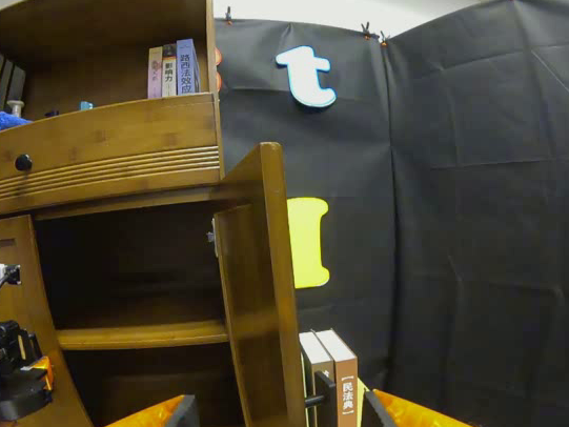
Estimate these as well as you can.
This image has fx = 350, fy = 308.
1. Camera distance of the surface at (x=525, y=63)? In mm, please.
About 715 mm.
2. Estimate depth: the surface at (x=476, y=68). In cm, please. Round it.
Its depth is about 88 cm.
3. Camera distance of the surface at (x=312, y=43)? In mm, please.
Its depth is about 1208 mm.
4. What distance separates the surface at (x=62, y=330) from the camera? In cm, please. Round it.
It's about 46 cm away.
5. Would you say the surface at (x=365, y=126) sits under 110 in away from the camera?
Yes
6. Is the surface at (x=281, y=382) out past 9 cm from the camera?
Yes
